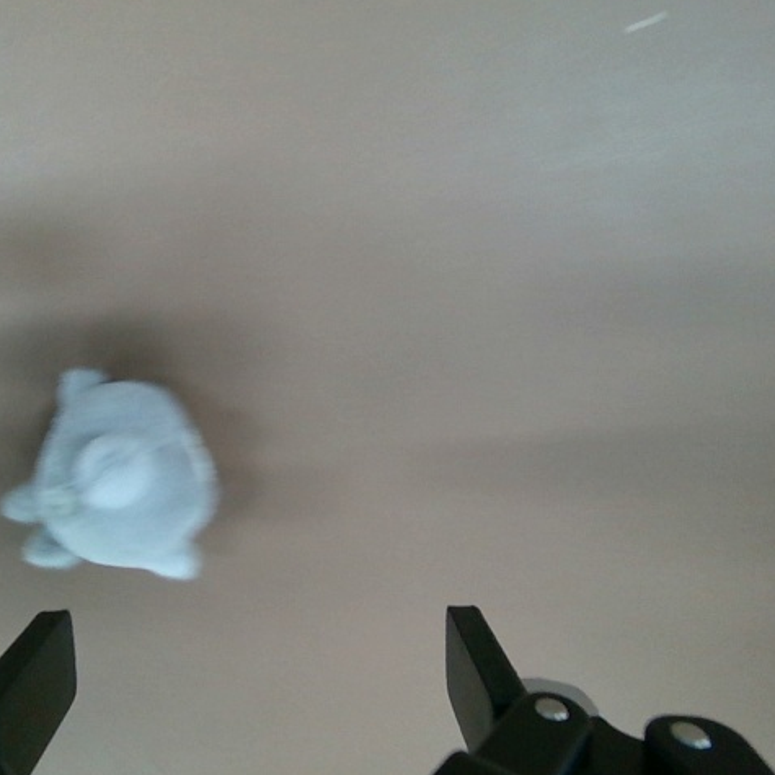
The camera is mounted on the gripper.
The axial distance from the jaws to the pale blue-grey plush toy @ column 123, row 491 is 14 centimetres.
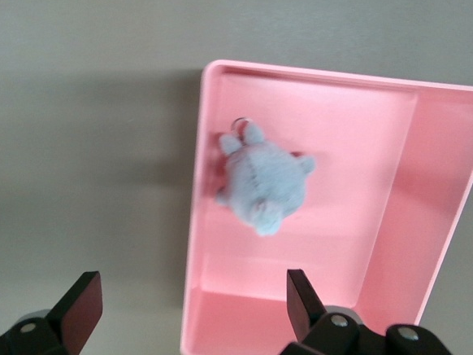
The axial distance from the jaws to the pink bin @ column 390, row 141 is 20 centimetres.
